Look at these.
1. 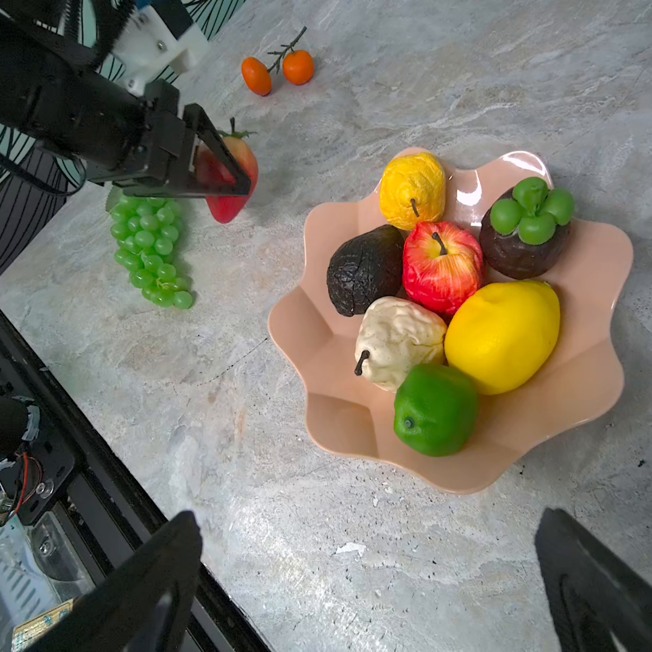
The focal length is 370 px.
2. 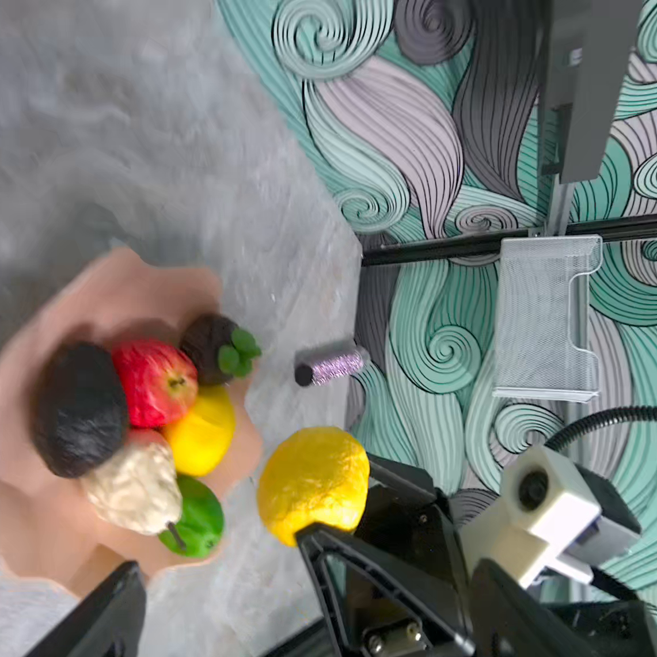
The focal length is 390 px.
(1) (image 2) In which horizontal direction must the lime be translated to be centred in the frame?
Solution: Right
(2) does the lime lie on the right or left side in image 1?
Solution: Right
